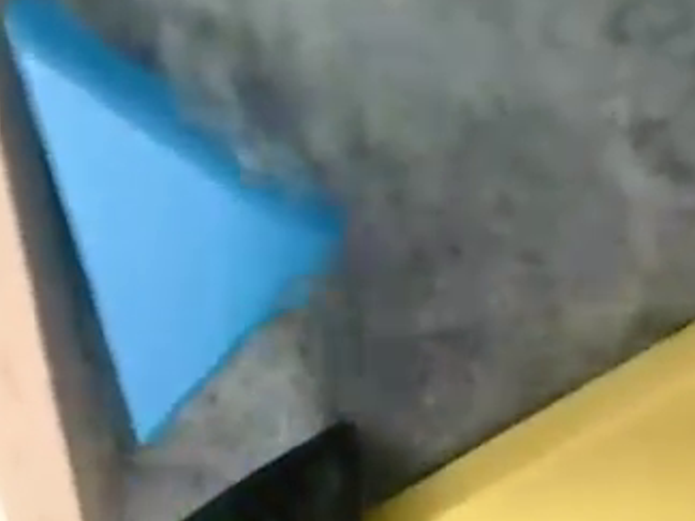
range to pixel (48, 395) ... 0.104 metres
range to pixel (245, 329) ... 0.096 metres
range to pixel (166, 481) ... 0.120 metres
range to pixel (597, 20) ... 0.088 metres
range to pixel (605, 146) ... 0.093 metres
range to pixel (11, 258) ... 0.096 metres
